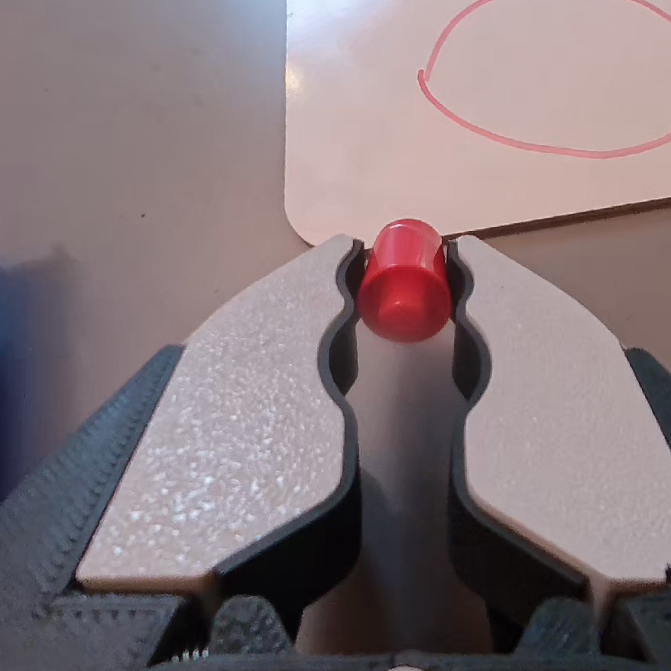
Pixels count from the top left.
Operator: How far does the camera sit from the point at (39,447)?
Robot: 18.5cm
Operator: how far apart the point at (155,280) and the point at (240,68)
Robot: 8.4cm
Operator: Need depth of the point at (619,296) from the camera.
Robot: 14.8cm
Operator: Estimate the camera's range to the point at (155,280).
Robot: 19.5cm
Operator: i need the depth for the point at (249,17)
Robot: 22.5cm
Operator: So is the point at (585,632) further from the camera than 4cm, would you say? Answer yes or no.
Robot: yes
